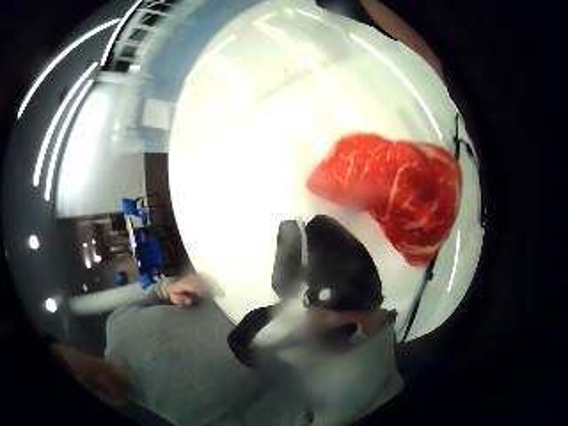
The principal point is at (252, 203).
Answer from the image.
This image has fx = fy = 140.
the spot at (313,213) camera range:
16 cm
